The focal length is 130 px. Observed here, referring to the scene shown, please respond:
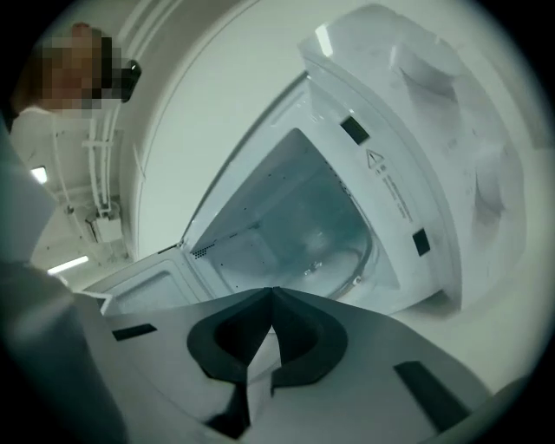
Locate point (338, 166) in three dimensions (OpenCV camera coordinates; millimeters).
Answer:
(50, -46, 96)

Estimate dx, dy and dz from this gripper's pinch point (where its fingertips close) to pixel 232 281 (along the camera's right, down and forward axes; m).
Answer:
(-0.099, 0.088, 0.187)

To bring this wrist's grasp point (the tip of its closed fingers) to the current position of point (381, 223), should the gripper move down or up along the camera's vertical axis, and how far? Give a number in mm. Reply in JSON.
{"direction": "up", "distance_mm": 53}

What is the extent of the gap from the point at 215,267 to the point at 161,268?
0.113 meters

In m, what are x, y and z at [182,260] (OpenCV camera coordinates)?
(-0.191, 0.076, 0.228)

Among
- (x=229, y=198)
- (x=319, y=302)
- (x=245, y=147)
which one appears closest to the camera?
(x=319, y=302)

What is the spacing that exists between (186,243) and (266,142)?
0.795 ft

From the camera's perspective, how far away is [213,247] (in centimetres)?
29.1

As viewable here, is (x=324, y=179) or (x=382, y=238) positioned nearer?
(x=382, y=238)

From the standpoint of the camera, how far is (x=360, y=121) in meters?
0.072

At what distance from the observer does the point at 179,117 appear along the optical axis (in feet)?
1.668

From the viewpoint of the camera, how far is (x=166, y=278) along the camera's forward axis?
0.641 ft

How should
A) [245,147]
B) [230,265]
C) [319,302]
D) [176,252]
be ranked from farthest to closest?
[230,265], [176,252], [245,147], [319,302]

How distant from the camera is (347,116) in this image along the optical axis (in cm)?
7.6

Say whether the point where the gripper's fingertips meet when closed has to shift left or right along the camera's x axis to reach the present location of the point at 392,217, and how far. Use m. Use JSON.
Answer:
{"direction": "right", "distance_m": 0.098}

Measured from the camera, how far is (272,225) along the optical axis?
1.394ft

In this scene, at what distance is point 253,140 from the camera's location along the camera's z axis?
0.416 feet

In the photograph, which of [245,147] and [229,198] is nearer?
[245,147]

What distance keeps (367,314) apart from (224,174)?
19.4cm

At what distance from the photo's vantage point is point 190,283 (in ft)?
0.721

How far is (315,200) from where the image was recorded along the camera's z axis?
361 mm

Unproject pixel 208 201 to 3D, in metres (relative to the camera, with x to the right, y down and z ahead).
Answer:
(-0.103, -0.033, 0.184)

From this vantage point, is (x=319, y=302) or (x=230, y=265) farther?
(x=230, y=265)

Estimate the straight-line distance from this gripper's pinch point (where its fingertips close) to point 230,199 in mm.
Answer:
117

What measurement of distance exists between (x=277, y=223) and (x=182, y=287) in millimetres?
307

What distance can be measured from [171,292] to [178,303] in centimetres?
2.4

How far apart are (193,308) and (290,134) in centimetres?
15.9
